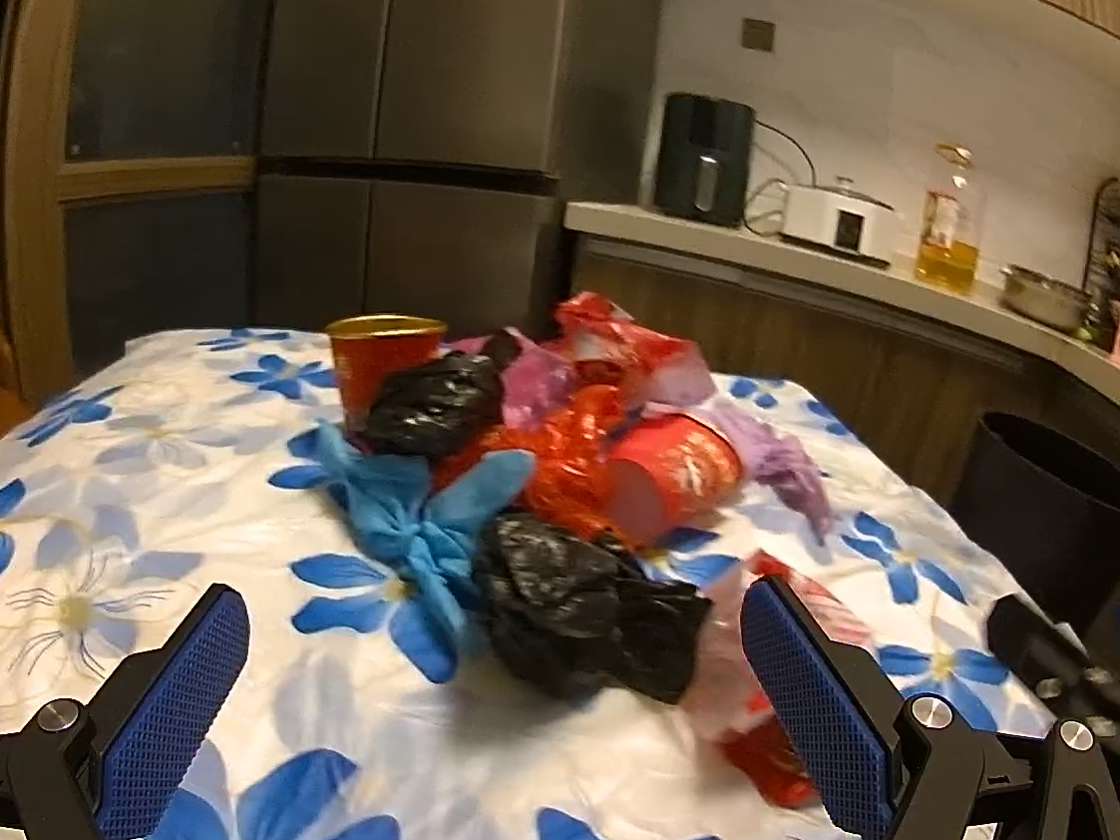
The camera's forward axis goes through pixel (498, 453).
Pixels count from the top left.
Identify the red cup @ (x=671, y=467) and give its position relative to the camera as x, y, z in cm, using the axes x right, y up, z backward.
Answer:
[9.5, -2.5, -31.9]
